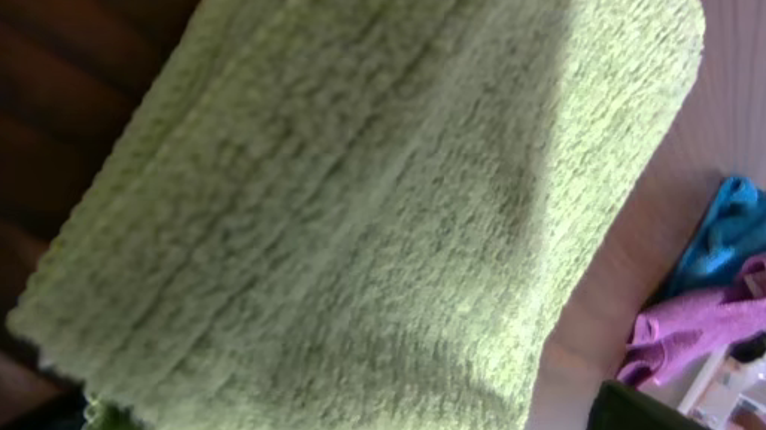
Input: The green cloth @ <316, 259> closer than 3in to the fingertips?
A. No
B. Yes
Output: B. Yes
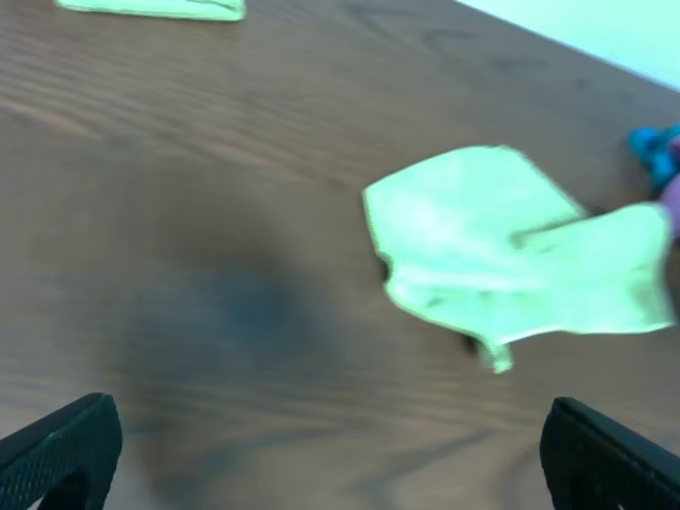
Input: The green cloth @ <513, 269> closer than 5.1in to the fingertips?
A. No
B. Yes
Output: A. No
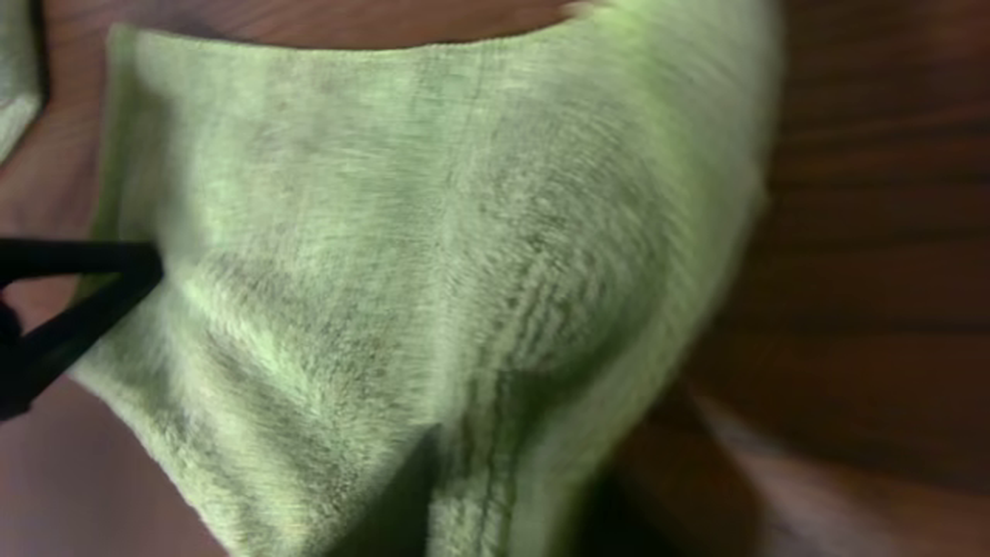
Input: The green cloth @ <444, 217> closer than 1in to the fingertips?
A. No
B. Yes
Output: A. No
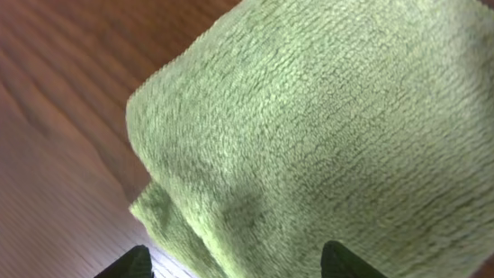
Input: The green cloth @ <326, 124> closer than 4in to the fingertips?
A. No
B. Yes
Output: B. Yes
